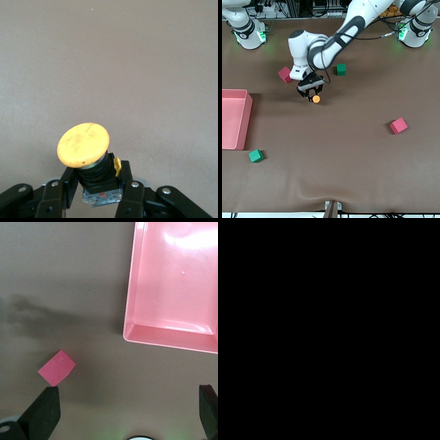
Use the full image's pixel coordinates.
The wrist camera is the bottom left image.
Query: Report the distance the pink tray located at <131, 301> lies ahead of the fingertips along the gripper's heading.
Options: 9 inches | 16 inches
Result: 16 inches
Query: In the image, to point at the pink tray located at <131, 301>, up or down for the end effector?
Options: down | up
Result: up
